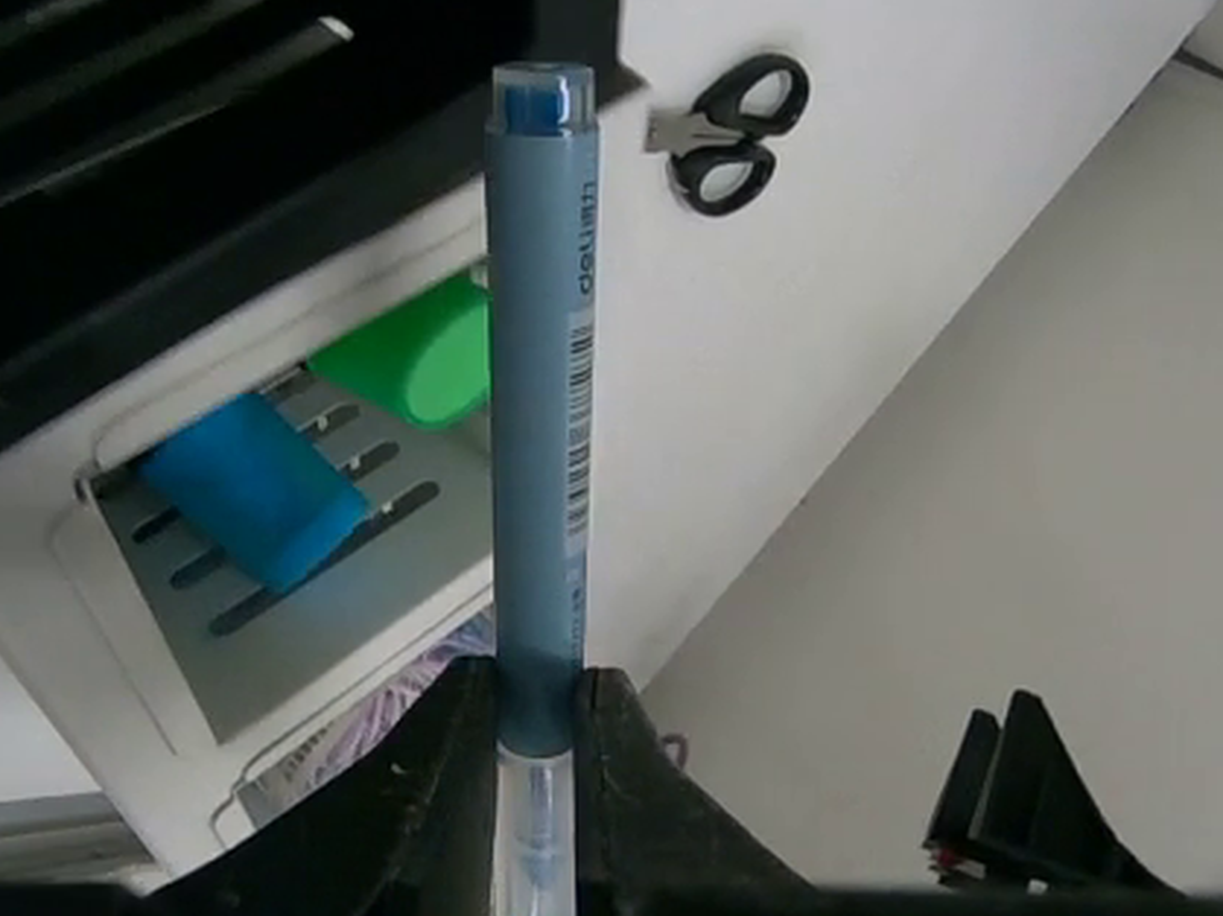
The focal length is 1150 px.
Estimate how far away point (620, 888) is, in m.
0.08
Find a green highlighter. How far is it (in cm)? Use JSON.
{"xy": [415, 360], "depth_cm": 16.6}
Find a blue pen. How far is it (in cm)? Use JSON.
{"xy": [544, 132], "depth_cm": 10.9}
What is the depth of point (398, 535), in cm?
20.9
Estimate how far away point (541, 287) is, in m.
0.12
